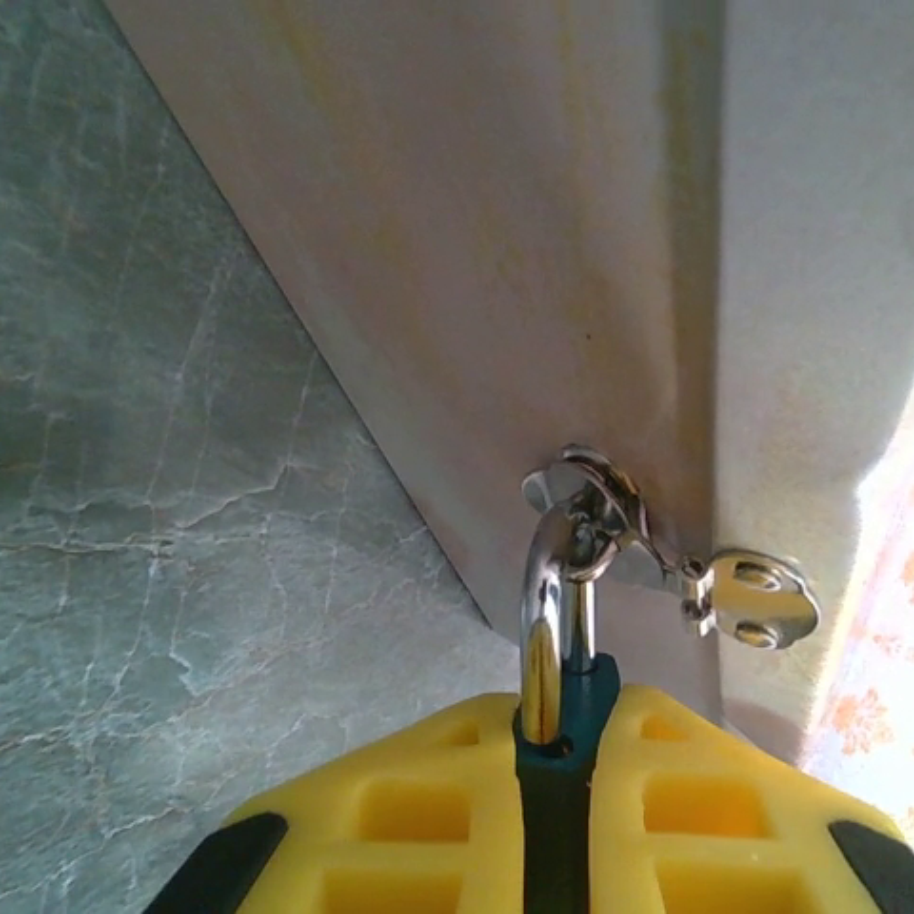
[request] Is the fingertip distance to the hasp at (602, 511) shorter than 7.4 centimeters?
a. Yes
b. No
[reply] a.
